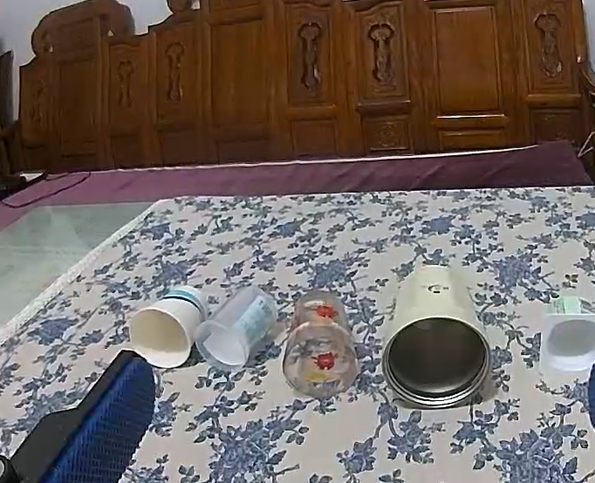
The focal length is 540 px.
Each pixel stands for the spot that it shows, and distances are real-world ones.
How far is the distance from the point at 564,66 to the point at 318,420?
130.4 centimetres

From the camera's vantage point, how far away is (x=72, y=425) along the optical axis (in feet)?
0.296

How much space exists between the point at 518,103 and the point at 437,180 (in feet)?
1.241

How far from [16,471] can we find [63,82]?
215.3 cm

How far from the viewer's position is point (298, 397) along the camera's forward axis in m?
0.486

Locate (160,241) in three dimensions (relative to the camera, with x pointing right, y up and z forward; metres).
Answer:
(-0.228, -0.002, 0.878)

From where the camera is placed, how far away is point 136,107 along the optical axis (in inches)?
71.96

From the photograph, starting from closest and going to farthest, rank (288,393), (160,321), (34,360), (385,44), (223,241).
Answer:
(288,393) → (160,321) → (34,360) → (223,241) → (385,44)

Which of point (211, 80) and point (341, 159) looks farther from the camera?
point (211, 80)

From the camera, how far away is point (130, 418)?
0.107m

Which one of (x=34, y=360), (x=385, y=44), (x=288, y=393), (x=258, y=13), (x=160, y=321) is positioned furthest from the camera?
(x=258, y=13)

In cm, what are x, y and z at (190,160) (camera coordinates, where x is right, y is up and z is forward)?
(-36.6, 26.9, 179.1)

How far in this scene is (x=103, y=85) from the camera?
1.861 metres

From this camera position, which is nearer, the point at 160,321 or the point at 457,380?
the point at 457,380

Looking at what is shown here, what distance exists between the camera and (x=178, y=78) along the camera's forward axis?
1.744 m

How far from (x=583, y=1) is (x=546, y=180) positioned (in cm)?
59.4

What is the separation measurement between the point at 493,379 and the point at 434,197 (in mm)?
463

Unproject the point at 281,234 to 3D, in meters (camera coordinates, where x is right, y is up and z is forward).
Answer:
(-0.025, 0.010, 0.832)

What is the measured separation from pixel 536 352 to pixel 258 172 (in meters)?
1.174

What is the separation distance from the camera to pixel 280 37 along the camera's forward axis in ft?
5.227

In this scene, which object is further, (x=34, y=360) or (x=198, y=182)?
(x=198, y=182)

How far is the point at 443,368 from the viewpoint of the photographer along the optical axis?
0.458 meters

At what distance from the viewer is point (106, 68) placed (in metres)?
1.841
